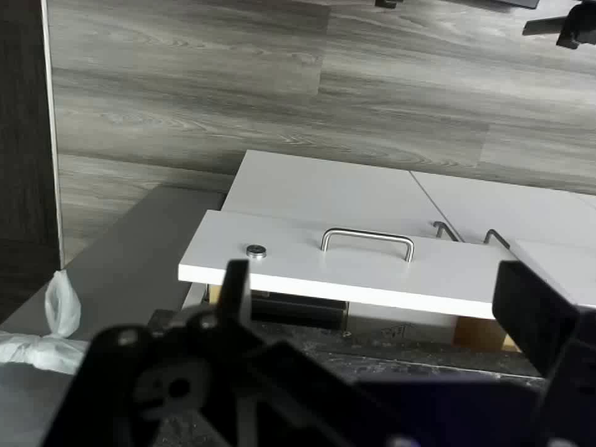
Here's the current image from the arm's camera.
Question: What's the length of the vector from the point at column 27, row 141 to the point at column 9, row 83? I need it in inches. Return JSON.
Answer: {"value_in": 6.3}

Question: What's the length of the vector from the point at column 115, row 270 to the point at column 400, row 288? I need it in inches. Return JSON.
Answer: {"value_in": 22.0}

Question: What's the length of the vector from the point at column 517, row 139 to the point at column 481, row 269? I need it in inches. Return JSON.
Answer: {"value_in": 29.2}

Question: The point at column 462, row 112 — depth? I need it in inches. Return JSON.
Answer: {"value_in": 47.9}

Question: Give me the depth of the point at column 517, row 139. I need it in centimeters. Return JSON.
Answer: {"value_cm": 124.3}

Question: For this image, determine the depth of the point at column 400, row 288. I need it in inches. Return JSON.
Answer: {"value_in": 22.6}

